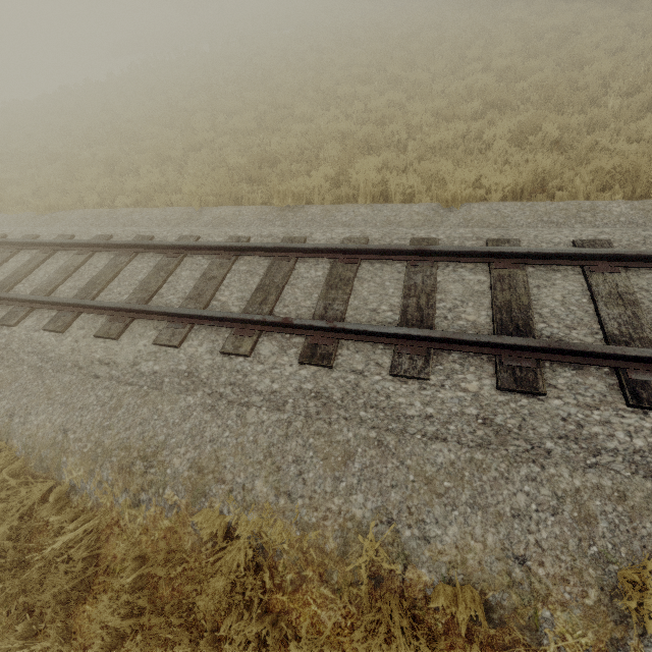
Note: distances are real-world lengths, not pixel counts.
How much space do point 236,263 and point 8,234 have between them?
21.7 ft

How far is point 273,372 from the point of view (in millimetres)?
3896

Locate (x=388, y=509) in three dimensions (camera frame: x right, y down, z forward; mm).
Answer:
(560, 1645, 2916)

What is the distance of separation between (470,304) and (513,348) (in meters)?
0.83

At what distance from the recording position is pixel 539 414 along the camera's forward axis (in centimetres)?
309

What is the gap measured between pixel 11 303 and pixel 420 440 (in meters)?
7.02

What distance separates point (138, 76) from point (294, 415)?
26261 millimetres

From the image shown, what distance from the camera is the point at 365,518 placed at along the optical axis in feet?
9.57

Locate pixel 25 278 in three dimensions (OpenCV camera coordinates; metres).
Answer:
(-5.80, -0.92, 6.30)

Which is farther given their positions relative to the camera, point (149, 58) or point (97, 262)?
point (149, 58)

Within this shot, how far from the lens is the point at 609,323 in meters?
3.52

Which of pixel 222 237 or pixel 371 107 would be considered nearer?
pixel 222 237

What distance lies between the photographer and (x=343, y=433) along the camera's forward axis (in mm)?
3420

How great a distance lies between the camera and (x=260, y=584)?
2801mm

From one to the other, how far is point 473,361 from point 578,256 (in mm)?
2086

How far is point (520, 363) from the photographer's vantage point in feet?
11.1

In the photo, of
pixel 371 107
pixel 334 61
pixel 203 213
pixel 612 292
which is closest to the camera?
pixel 612 292

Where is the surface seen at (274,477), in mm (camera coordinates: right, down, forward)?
(-514, 1513, 3260)

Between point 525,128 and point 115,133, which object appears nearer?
point 525,128

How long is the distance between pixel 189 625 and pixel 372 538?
203 cm

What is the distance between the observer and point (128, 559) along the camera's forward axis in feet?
10.5

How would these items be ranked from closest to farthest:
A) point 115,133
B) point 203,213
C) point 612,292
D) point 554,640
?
point 554,640 < point 612,292 < point 203,213 < point 115,133

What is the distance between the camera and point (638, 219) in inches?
189
